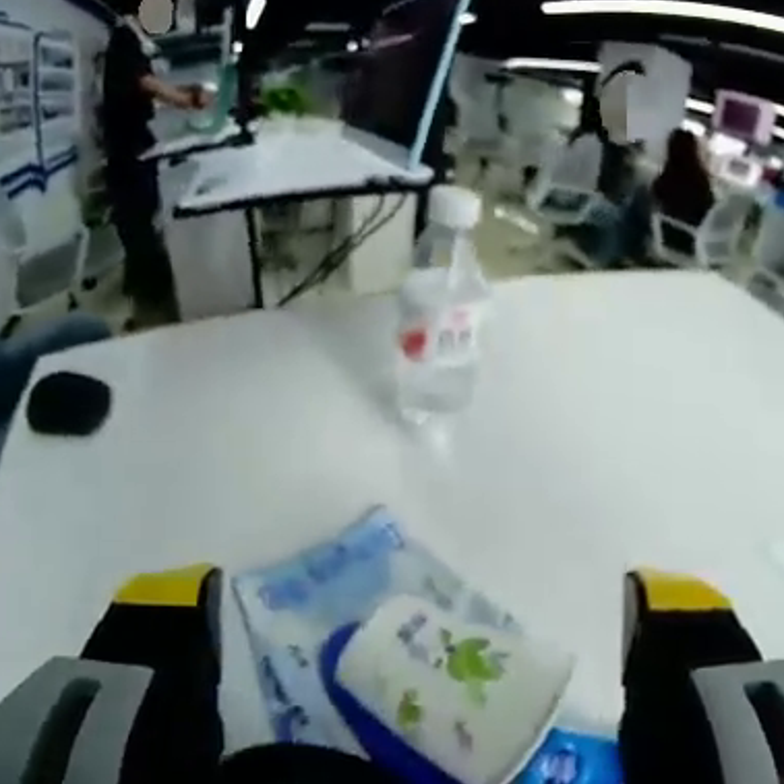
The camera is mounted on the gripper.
Q1. If this image were projected onto a thin screen and watched from in front of the screen, would the bottle seen at 443,292 appear to the left or right of the black mouse?
A1. right

Q2. Suppose the bottle seen at 443,292 slid a tiny bit right within the picture. Would its on-screen distance from the black mouse grow?
A2. yes

